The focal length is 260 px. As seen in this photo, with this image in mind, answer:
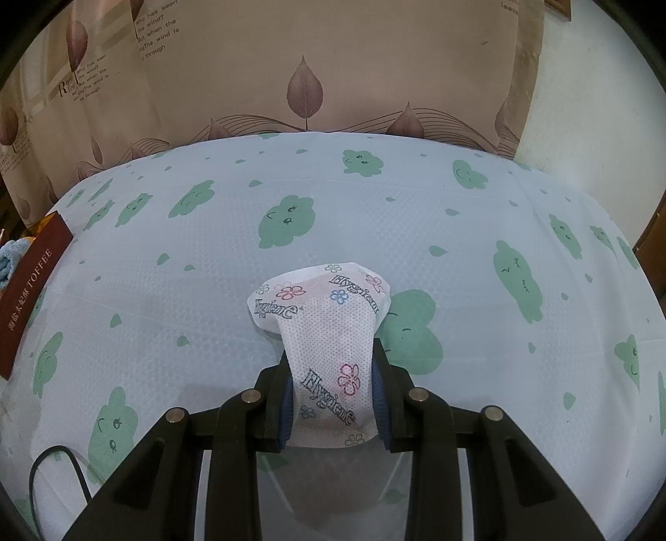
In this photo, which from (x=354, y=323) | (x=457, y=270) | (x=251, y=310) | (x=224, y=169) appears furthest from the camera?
(x=224, y=169)

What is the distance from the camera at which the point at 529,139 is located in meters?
0.256

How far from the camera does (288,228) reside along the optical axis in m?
0.188

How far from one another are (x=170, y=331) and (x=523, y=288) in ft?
0.779

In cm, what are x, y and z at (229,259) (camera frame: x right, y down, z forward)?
(-7.1, -1.6, 16.9)

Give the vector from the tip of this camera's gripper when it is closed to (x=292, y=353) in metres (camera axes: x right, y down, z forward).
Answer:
(-0.017, -0.008, -0.030)

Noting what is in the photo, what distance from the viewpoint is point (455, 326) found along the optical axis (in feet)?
0.431

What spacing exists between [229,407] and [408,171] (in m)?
0.259

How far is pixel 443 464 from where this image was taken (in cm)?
4.7

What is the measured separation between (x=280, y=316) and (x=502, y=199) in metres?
0.252

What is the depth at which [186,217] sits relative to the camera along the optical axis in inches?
8.22

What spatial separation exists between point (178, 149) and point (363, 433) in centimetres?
46.8

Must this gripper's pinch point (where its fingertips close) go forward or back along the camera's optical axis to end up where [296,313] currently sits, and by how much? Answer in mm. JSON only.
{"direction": "back", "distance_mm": 23}

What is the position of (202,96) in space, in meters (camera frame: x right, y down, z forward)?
(-0.195, -0.281, 0.275)

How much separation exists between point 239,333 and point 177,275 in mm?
75

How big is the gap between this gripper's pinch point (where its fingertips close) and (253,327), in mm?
46

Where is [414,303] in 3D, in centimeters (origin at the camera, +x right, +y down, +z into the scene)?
(4.8, 1.2, 14.3)

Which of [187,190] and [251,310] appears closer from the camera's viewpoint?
[251,310]

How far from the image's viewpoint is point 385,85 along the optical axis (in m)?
0.253

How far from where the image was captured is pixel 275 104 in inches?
11.73

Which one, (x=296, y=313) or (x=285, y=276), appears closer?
(x=296, y=313)

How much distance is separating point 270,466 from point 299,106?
392 mm

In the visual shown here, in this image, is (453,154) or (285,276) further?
(453,154)

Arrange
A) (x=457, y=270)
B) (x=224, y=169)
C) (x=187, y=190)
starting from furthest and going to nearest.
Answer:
(x=224, y=169), (x=187, y=190), (x=457, y=270)

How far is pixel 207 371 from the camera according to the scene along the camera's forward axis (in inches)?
4.66

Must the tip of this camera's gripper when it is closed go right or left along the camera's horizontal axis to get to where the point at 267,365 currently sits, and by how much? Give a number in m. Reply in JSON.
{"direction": "left", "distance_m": 0.033}

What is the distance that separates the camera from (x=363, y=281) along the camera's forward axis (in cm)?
12.3
